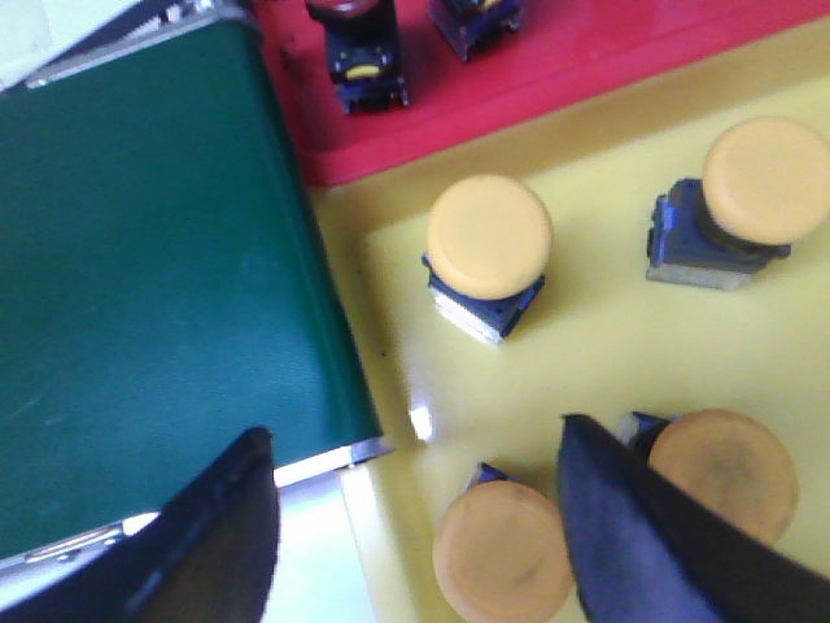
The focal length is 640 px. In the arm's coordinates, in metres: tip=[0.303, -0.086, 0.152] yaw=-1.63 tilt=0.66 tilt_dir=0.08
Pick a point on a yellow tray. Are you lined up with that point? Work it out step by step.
Yellow tray: pixel (612, 343)
Where the gripper would land if lowered vertically: (463, 481)
Gap right in the picture ≈ 0.061 m
Gap up in the picture ≈ 0.052 m
Picture right, in the arm's axes = (cos(yaw), sin(yaw)) = (cos(-1.63), sin(-1.63)) = (-0.059, -0.998)
Picture up, in the arm's axes = (-sin(yaw), cos(yaw)) = (0.998, -0.059)
Move = gap right × picture right + gap up × picture up = 0.061 × (-0.059, -0.998) + 0.052 × (0.998, -0.059) = (0.048, -0.064) m
Goal = tip + move = (0.303, -0.086) + (0.048, -0.064) = (0.351, -0.150) m
Length of the move = √(0.048² + (-0.064)²) = 0.080 m
Lined up (within 0.02 m)? 0.080 ≥ 0.02, so no
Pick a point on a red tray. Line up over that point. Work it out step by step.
Red tray: pixel (575, 51)
Where the gripper would land if lowered vertically: (463, 481)
Gap right in the picture ≈ 0.056 m
Gap up in the picture ≈ 0.180 m
Picture right, in the arm's axes = (cos(yaw), sin(yaw)) = (cos(-1.63), sin(-1.63)) = (-0.059, -0.998)
Picture up, in the arm's axes = (-sin(yaw), cos(yaw)) = (0.998, -0.059)
Move = gap right × picture right + gap up × picture up = 0.056 × (-0.059, -0.998) + 0.180 × (0.998, -0.059) = (0.176, -0.067) m
Goal = tip + move = (0.303, -0.086) + (0.176, -0.067) = (0.479, -0.153) m
Length of the move = √(0.176² + (-0.067)²) = 0.188 m
Lined up before moving (within 0.02 m)? 0.188 ≥ 0.02, so no
